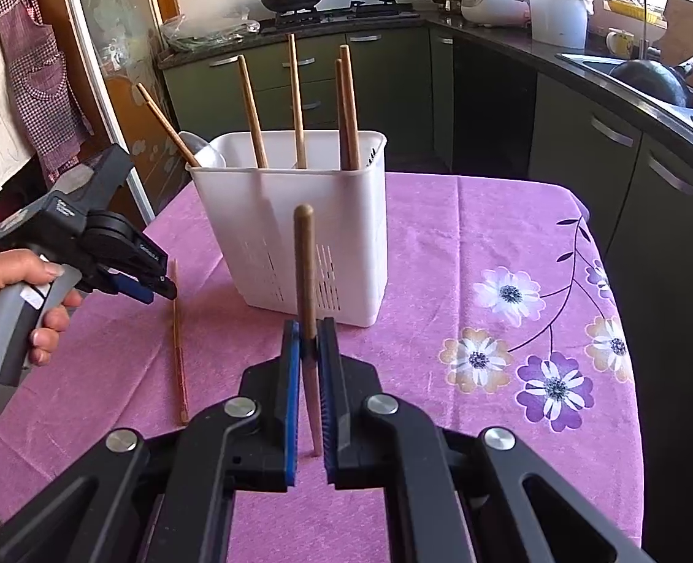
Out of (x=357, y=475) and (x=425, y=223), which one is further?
(x=425, y=223)

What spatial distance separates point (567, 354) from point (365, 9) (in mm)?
1914

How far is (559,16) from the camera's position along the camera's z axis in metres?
0.823

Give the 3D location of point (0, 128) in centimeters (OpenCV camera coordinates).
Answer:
(-111.8, -47.4, 76.2)

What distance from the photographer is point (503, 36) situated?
3.241 ft

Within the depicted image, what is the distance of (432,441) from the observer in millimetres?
71

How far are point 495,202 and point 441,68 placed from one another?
4.406ft

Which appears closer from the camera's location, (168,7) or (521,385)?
(521,385)

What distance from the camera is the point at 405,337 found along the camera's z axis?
32.5cm

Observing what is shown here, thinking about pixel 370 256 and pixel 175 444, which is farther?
pixel 370 256

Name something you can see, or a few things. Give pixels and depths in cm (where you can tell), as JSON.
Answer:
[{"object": "pink flowered tablecloth", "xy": [459, 267], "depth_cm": 37.7}, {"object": "spoon", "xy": [200, 148], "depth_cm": 27.4}, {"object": "dark wooden chopstick", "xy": [305, 280]}]

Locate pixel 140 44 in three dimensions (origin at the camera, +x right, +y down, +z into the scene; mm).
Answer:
(-890, -1038, 1239)

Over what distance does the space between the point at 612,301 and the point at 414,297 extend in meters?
0.214

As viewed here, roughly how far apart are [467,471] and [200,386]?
28.1cm

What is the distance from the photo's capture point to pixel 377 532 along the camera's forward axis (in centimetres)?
21.0

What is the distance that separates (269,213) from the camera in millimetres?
263

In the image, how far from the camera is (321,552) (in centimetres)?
20.2

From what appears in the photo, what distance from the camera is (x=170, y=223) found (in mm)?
490
